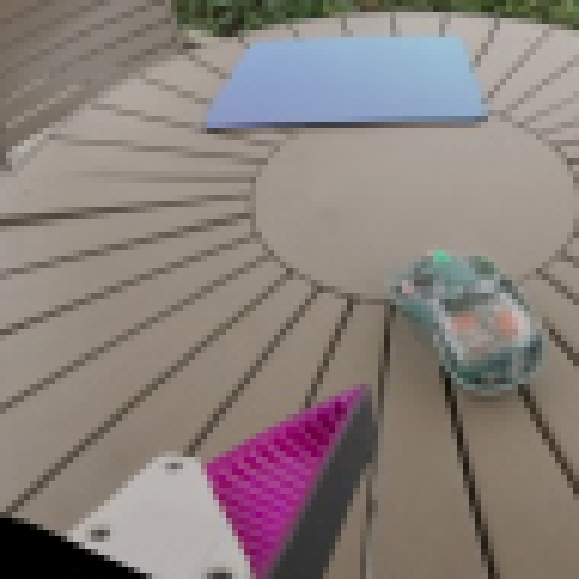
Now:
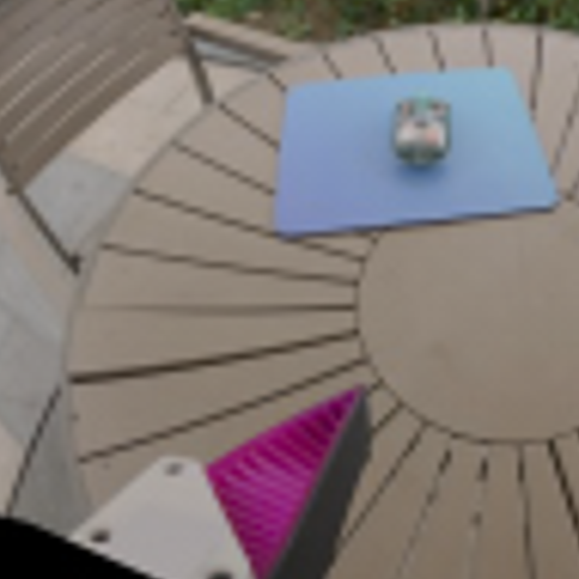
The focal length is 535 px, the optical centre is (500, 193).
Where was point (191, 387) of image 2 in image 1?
[76, 231]
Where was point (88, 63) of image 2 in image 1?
[87, 54]
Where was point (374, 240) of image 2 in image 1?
[292, 135]
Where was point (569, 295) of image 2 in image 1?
[485, 183]
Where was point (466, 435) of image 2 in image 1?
[332, 290]
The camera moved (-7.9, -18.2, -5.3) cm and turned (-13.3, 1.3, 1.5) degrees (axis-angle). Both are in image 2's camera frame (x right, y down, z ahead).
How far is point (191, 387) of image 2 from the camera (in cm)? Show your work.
Match in image 1: (76, 231)
Lens distortion: too large to triangulate
Depth by eye ≈ 34.3 cm
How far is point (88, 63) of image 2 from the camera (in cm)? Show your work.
Match in image 1: (87, 54)
Lens distortion: too large to triangulate
Depth by eye ≈ 72.5 cm
